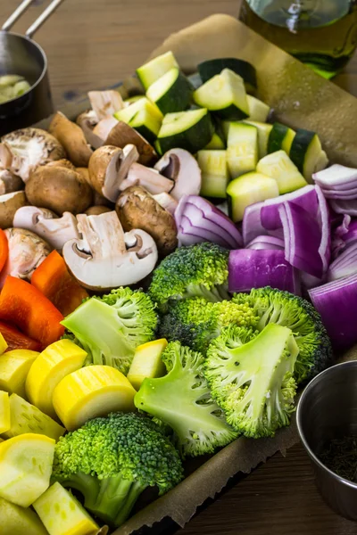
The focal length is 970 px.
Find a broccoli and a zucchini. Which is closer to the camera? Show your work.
Broccoli: at (116, 464), depth ≈ 40.9 cm
Zucchini: at (233, 66), depth ≈ 60.6 cm
Depths: 40.9 < 60.6
Closer to the camera: broccoli
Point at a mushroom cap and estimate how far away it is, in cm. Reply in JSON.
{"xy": [147, 218], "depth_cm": 51.9}
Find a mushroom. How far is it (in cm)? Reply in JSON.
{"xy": [109, 253], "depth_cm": 50.9}
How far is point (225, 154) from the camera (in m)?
0.57
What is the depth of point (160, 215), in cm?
52.1
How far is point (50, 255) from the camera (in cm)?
50.0
